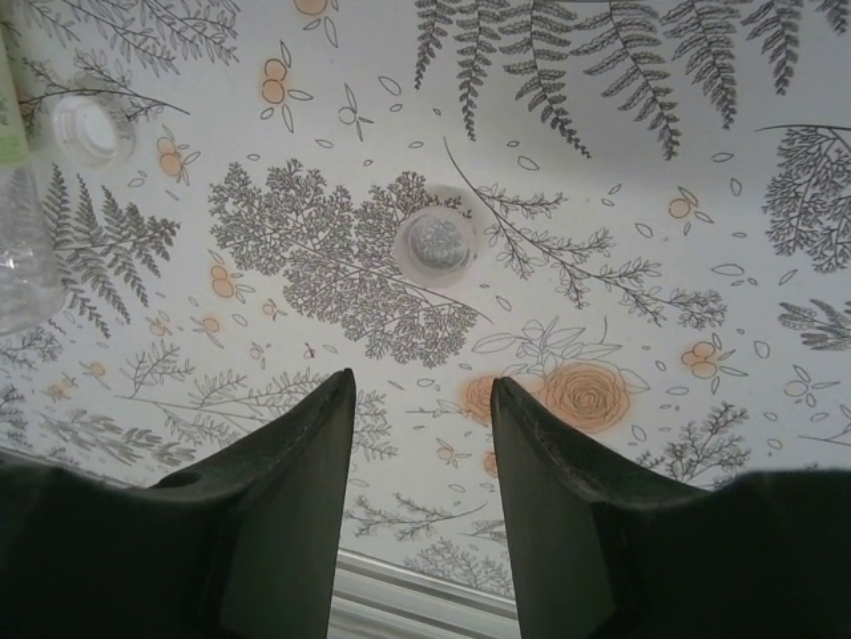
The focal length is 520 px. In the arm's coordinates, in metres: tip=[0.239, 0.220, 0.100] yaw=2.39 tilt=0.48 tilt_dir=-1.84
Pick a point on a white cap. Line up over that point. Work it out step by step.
White cap: pixel (93, 129)
Where the gripper would land: (472, 278)
Offset right in the image ≈ -0.161 m
Offset up in the image ≈ 0.059 m
Image right, in the arm's axes = (cos(yaw), sin(yaw)) = (cos(2.39), sin(2.39)) = (-0.731, 0.683)
Image up, in the arm's axes = (-sin(yaw), cos(yaw)) = (-0.683, -0.731)
Move = offset right * image right + offset up * image up = -0.161 * (-0.731, 0.683) + 0.059 * (-0.683, -0.731) = (0.077, -0.153) m
Target = tip + move = (0.239, 0.220) + (0.077, -0.153) = (0.316, 0.067) m
Length of the move = sqrt(0.077^2 + (-0.153)^2) = 0.171 m
Already lined up (within 0.02 m)? 0.171 >= 0.02, so no
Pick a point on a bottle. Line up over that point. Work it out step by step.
Bottle: pixel (31, 285)
Where the gripper would land: (472, 278)
Offset right in the image ≈ -0.235 m
Offset up in the image ≈ -0.022 m
Image right, in the arm's axes = (cos(yaw), sin(yaw)) = (cos(2.39), sin(2.39)) = (-0.731, 0.683)
Image up, in the arm's axes = (-sin(yaw), cos(yaw)) = (-0.683, -0.731)
Move = offset right * image right + offset up * image up = -0.235 * (-0.731, 0.683) + (-0.022) * (-0.683, -0.731) = (0.187, -0.144) m
Target = tip + move = (0.239, 0.220) + (0.187, -0.144) = (0.426, 0.076) m
Length of the move = sqrt(0.187^2 + (-0.144)^2) = 0.236 m
Already lined up (within 0.02 m)? 0.236 >= 0.02, so no
